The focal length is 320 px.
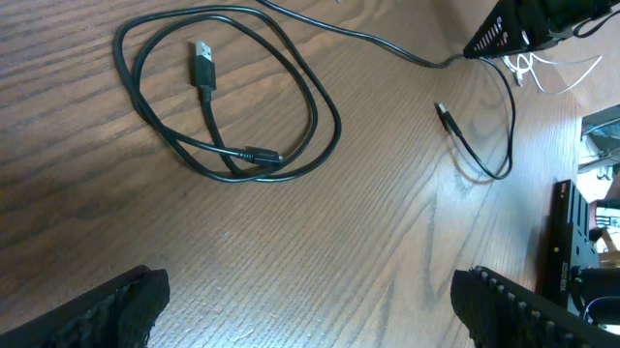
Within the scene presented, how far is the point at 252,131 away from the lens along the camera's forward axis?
23.3cm

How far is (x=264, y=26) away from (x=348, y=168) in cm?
14.3

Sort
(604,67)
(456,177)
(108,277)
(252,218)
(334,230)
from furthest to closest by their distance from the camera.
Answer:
(604,67), (456,177), (334,230), (252,218), (108,277)

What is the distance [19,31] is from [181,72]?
0.08 m

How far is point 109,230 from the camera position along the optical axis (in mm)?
167

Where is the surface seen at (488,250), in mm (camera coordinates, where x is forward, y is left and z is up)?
(353, -199, -86)

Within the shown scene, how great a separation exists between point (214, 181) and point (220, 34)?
120mm

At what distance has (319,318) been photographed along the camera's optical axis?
0.713ft

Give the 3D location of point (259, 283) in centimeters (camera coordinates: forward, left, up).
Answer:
(20.2, 3.4, -7.0)

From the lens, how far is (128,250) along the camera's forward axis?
16.9 cm

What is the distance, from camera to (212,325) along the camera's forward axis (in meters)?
0.18

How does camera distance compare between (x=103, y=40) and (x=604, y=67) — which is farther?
(x=604, y=67)

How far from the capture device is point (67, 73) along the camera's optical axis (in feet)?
0.59

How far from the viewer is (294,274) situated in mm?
217

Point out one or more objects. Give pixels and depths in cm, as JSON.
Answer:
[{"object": "flat plug", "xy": [201, 64], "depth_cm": 21.5}]

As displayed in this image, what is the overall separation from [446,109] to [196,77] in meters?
0.30

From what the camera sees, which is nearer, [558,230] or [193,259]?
[193,259]

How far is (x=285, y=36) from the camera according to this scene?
27.8 centimetres
